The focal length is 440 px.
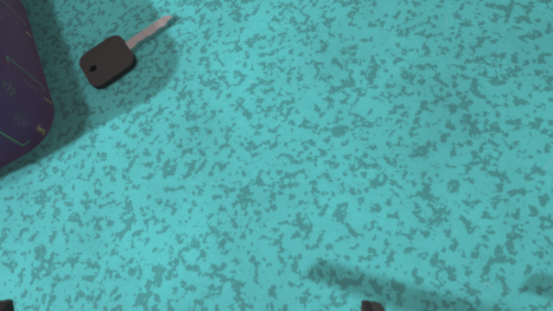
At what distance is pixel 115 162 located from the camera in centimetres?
19.5

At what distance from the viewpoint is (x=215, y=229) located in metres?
0.171

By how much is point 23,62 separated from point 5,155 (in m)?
0.046

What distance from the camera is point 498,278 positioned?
143 millimetres

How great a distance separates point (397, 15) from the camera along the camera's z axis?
0.196m

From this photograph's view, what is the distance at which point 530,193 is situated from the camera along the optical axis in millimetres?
152

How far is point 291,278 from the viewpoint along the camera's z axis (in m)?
0.157

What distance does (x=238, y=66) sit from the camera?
20.4 cm

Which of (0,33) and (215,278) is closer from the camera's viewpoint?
(215,278)

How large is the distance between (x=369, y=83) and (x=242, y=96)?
2.20 inches

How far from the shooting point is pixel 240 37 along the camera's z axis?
0.211m

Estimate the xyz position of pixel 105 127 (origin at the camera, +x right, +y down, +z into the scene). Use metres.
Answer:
(-0.080, -0.013, 0.205)

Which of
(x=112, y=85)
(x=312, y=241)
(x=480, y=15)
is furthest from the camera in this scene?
(x=112, y=85)

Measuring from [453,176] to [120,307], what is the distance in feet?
0.441

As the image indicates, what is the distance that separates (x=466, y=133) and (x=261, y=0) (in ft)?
0.387

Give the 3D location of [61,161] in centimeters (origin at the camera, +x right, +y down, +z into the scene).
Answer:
(-10.0, 0.3, 20.2)

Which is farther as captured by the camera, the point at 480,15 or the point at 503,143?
the point at 480,15
